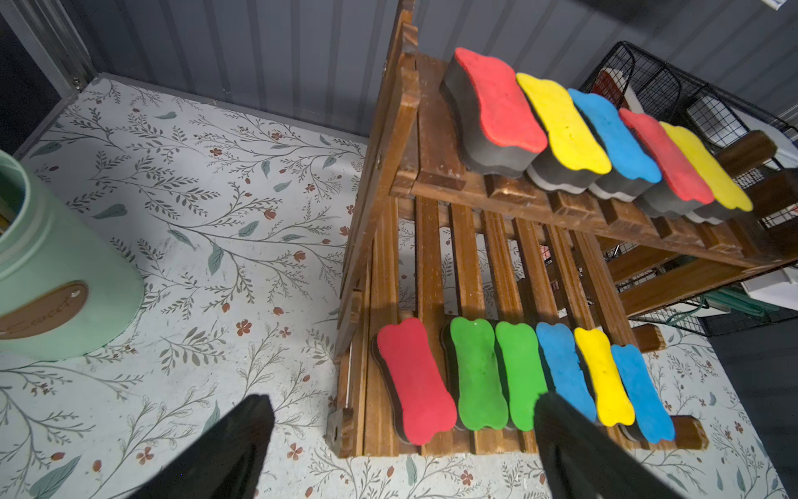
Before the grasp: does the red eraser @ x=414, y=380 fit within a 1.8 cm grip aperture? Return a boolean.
false
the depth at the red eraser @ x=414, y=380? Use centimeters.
18 cm
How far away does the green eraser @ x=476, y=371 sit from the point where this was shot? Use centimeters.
20 cm
